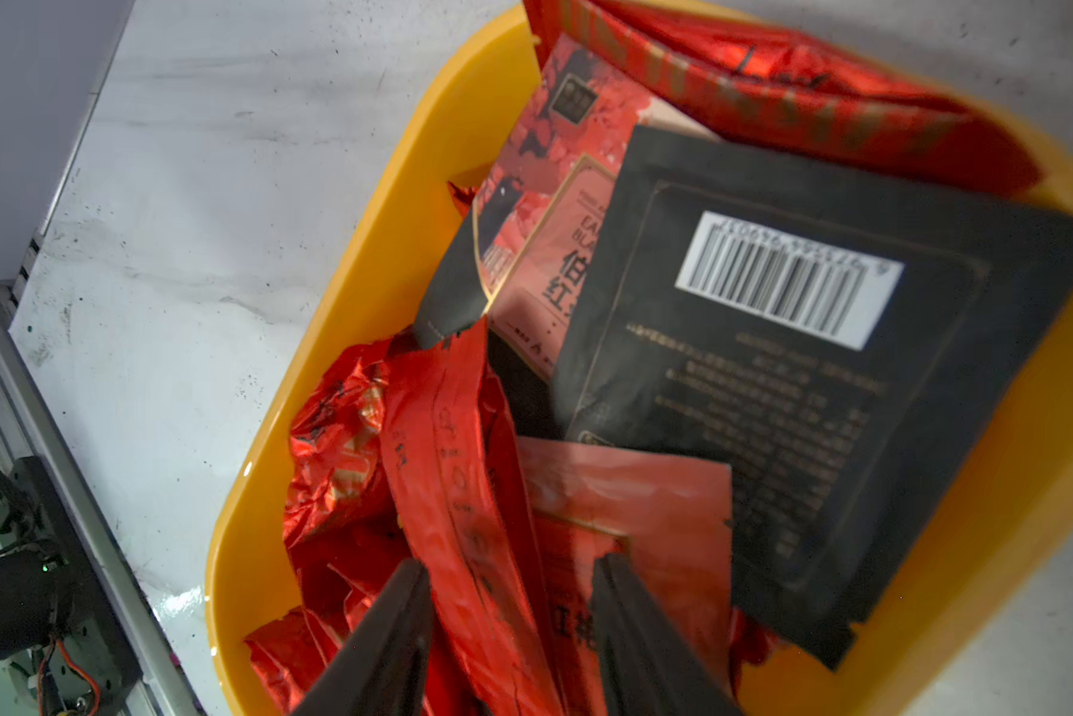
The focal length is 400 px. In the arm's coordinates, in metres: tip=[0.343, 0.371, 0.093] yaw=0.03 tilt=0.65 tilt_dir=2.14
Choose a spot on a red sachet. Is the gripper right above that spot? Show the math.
Red sachet: pixel (458, 472)
Going straight down, the gripper lands at: (511, 578)
Gap right in the picture: about -0.012 m
Gap up in the picture: about 0.022 m
Picture right, in the arm's axes = (cos(yaw), sin(yaw)) = (cos(0.03), sin(0.03)) = (1.000, 0.030)
Picture up, in the arm's axes = (-sin(yaw), cos(yaw)) = (-0.030, 1.000)
Move = gap right * picture right + gap up * picture up = -0.012 * (1.000, 0.030) + 0.022 * (-0.030, 1.000) = (-0.013, 0.022) m
Target = tip + move = (0.343, 0.371) + (-0.013, 0.022) = (0.330, 0.393) m
Distance to move = sqrt((-0.013)^2 + 0.022^2) = 0.026 m
Lined up (within 0.02 m)? 0.026 >= 0.02, so no
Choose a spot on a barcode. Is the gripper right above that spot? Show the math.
Barcode: pixel (788, 288)
Going straight down, the gripper lands at: (511, 578)
Gap right in the picture: about 0.059 m
Gap up in the picture: about 0.061 m
Picture right, in the arm's axes = (cos(yaw), sin(yaw)) = (cos(0.03), sin(0.03)) = (1.000, 0.030)
Picture up, in the arm's axes = (-sin(yaw), cos(yaw)) = (-0.030, 1.000)
Move = gap right * picture right + gap up * picture up = 0.059 * (1.000, 0.030) + 0.061 * (-0.030, 1.000) = (0.057, 0.063) m
Target = tip + move = (0.343, 0.371) + (0.057, 0.063) = (0.400, 0.434) m
Distance to move = sqrt(0.057^2 + 0.063^2) = 0.085 m
Lined up (within 0.02 m)? 0.085 >= 0.02, so no
